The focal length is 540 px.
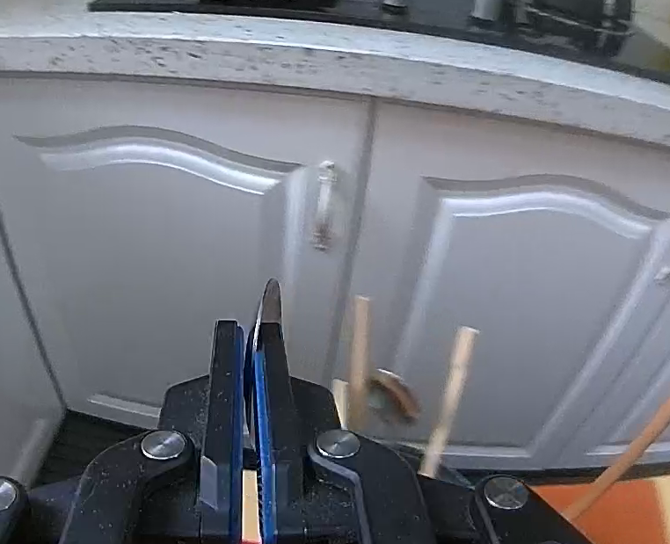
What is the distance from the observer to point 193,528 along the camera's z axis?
0.07 meters

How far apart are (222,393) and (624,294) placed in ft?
2.20

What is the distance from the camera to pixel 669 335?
27.06 inches

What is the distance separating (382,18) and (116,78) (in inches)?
10.66

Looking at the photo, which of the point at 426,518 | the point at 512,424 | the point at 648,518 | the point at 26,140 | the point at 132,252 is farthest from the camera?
the point at 512,424

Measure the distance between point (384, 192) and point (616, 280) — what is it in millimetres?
328

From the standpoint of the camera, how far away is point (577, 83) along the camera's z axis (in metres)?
0.45

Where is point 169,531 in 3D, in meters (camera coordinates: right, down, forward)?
(-0.023, 0.039, 0.071)

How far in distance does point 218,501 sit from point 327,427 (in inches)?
0.98

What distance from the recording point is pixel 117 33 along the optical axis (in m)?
0.43

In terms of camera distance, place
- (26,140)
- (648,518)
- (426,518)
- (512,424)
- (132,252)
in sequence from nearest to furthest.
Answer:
(426,518)
(648,518)
(26,140)
(132,252)
(512,424)

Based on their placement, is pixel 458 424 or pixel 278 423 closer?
pixel 278 423

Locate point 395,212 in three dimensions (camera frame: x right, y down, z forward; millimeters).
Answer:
(64, -62, 568)

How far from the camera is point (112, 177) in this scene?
21.70 inches

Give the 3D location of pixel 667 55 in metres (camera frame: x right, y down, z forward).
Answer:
(0.464, -0.267, 0.590)

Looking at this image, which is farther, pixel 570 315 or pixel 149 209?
pixel 570 315

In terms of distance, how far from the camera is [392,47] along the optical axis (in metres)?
0.45

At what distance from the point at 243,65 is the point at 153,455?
1.388 ft

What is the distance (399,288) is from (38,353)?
1.893 ft

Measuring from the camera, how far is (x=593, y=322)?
0.67 meters

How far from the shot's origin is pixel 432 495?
81 mm

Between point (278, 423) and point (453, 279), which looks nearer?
point (278, 423)

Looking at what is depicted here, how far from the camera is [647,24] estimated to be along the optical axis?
0.82m
